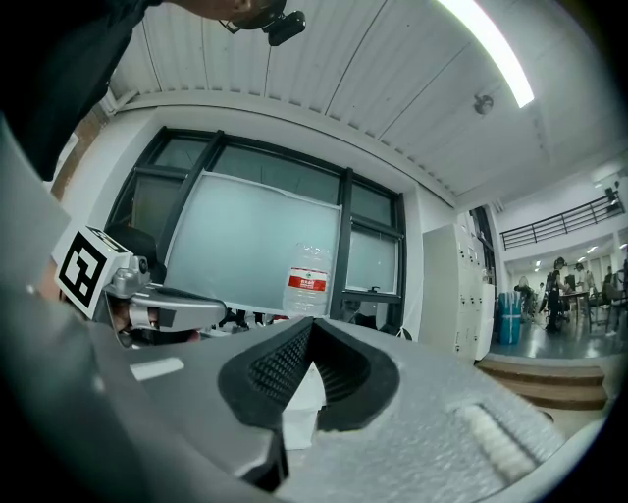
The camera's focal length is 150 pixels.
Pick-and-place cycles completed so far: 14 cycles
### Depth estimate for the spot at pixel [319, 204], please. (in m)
The depth is 1.57 m.

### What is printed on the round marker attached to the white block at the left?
The marker isn't round; it is a square black-and-white pattern.

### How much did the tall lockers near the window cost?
Can't tell from the photo

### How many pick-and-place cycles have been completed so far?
So far, 14 cycles have been completed.

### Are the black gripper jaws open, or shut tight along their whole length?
Partly open

